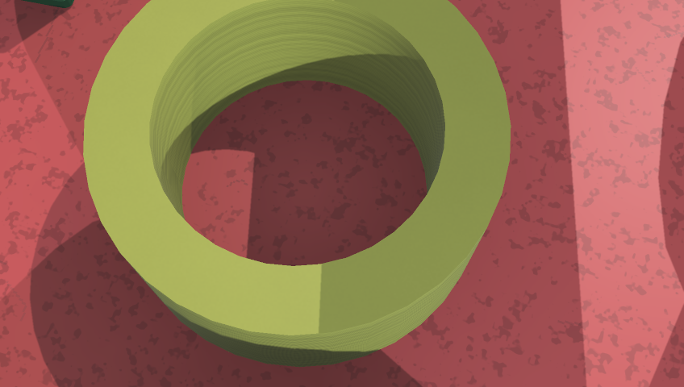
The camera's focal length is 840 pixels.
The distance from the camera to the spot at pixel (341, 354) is 230 mm.
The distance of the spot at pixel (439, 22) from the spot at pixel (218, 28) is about 60 mm.
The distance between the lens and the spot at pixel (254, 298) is 200 mm.
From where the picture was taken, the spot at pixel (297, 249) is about 255 mm away.
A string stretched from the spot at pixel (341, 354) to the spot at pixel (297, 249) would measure 39 mm.
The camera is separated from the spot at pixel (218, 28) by 231 mm.
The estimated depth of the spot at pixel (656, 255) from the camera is 254 mm.
